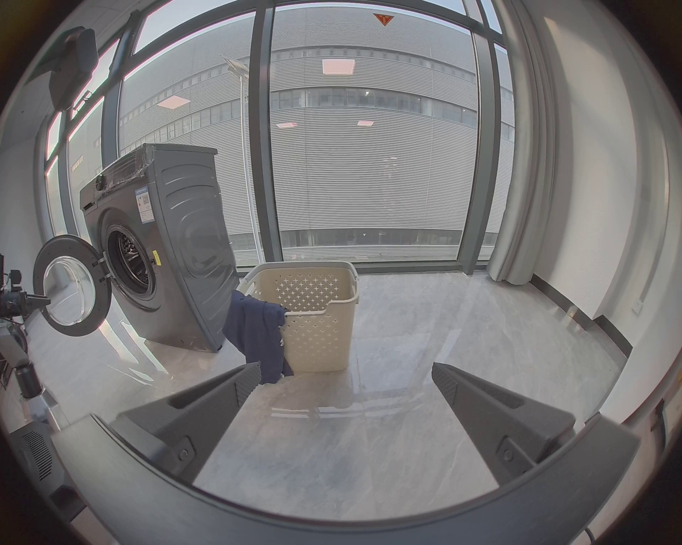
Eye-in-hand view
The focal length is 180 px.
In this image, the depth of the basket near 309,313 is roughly 49.2 cm.
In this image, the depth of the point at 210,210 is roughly 66.1 cm.
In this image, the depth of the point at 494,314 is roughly 88.4 cm.
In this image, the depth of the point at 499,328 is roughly 78.3 cm.
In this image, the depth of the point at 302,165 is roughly 104.2 cm.
